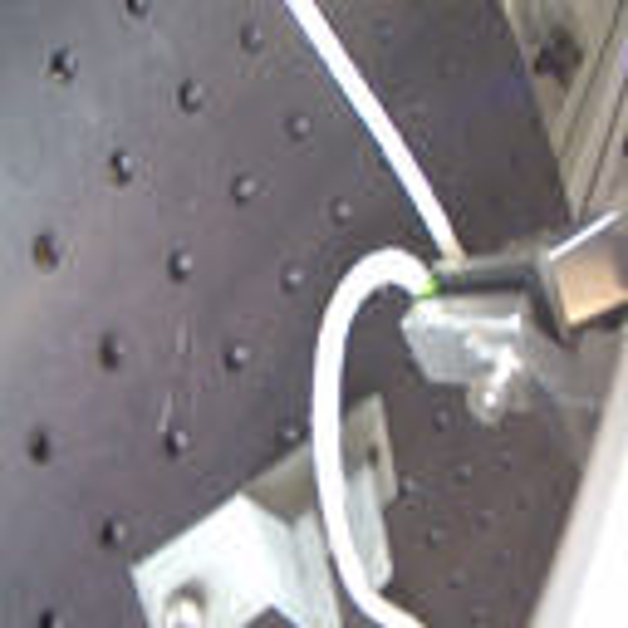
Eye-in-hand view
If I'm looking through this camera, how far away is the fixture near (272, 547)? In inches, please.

The depth is 5.1 in.

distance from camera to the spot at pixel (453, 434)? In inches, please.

Maybe 7.6 in.

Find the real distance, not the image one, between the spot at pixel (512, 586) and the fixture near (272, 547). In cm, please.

About 15.4 cm, straight-line.

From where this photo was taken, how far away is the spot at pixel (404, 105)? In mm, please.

178 mm, roughly.

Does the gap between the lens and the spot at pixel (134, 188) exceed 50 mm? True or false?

True

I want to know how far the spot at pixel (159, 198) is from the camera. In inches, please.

Roughly 4.9 in from the viewpoint.

